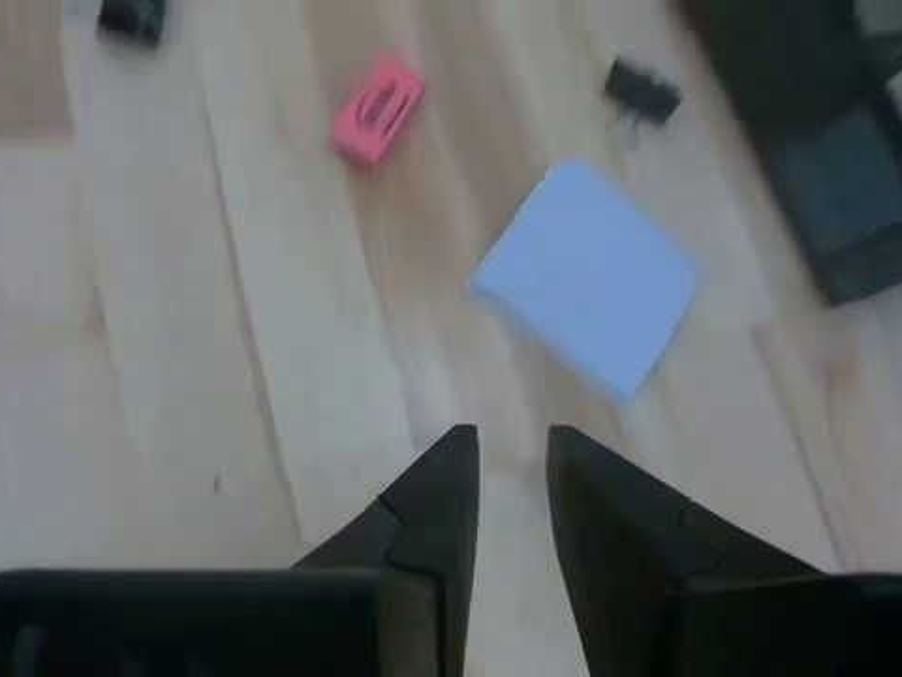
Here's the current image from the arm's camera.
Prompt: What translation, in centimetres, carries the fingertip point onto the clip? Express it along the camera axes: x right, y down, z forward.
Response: [7.1, -13.1, 16.0]

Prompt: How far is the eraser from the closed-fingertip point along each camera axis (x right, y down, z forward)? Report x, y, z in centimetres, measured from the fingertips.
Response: [-4.1, -10.7, 12.5]

